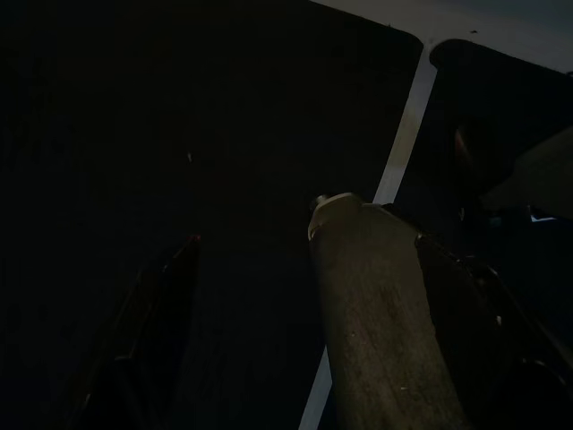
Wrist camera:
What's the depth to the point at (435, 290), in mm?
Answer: 93 millimetres.
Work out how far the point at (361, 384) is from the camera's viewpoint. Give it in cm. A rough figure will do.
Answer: 10 centimetres.
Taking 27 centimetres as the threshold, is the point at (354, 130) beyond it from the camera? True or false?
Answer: True.
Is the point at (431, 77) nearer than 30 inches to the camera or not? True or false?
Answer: True.
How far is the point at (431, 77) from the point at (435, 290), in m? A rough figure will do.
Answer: 0.57 metres.
